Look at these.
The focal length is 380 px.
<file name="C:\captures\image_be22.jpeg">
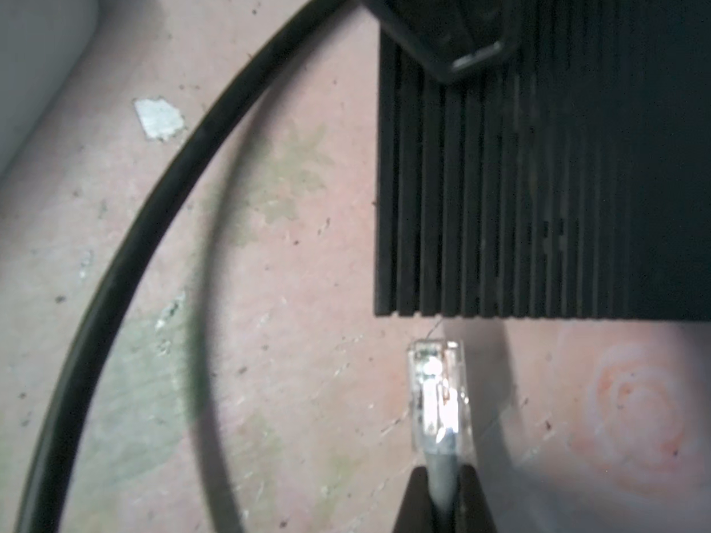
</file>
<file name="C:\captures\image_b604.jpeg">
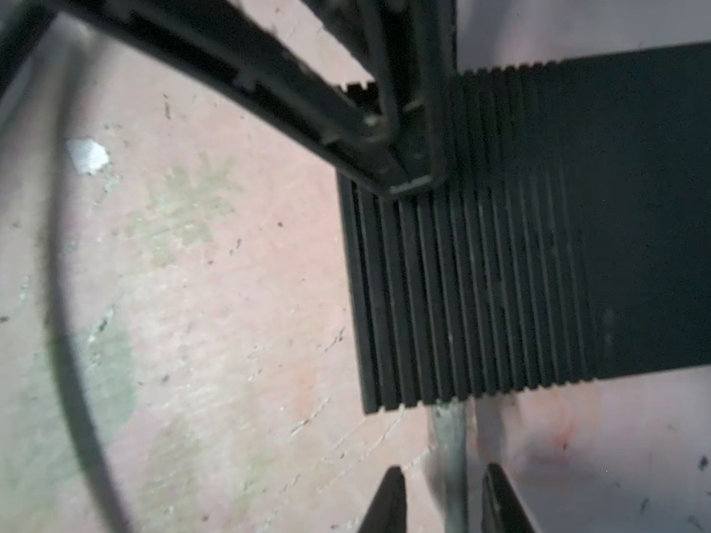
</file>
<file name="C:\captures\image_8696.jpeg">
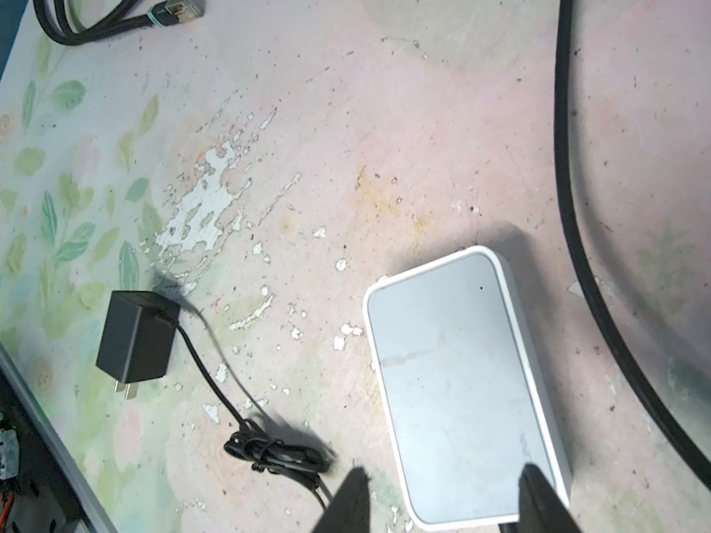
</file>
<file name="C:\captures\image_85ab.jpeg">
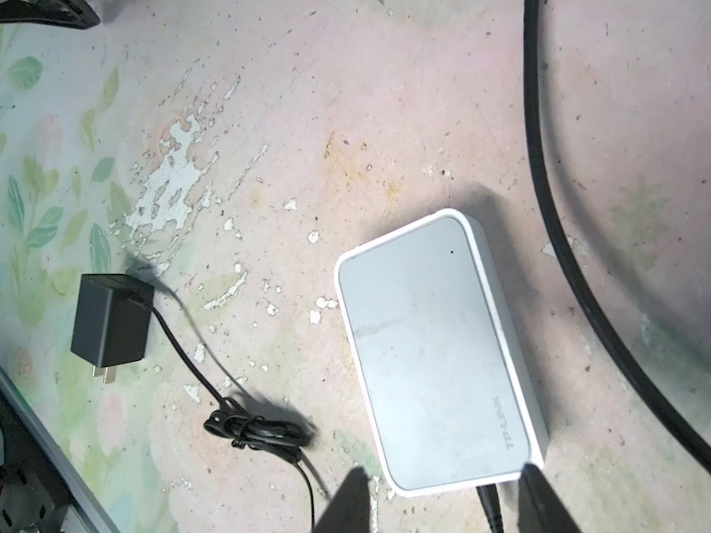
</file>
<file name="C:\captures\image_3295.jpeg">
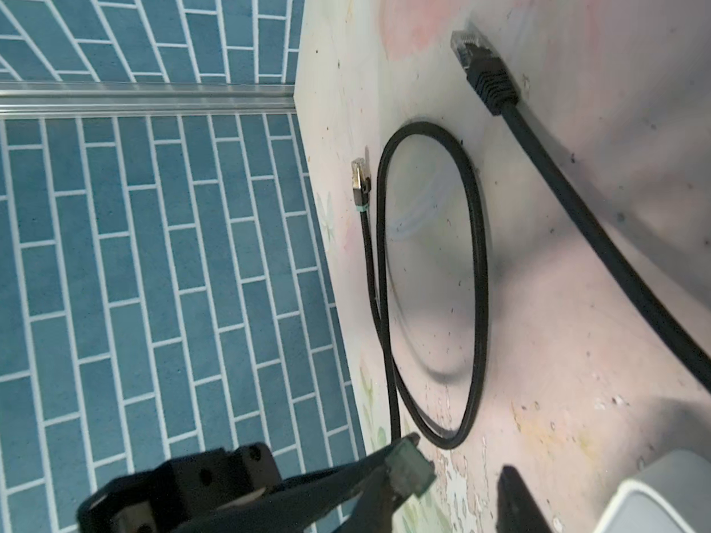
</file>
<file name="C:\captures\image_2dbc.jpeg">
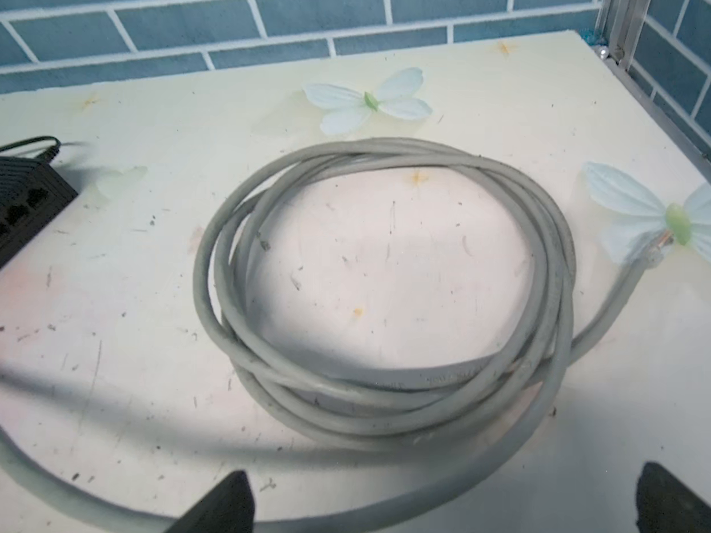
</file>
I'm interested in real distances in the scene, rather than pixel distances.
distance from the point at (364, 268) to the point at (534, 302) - 9 cm
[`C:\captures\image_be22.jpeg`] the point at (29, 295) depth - 12 cm
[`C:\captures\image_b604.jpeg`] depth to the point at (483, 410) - 10 cm
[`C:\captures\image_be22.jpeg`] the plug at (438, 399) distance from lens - 9 cm
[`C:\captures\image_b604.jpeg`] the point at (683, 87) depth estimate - 7 cm
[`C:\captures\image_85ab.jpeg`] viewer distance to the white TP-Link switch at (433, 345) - 16 cm
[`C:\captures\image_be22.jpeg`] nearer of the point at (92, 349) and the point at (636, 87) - the point at (636, 87)
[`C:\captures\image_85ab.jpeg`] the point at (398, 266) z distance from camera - 17 cm
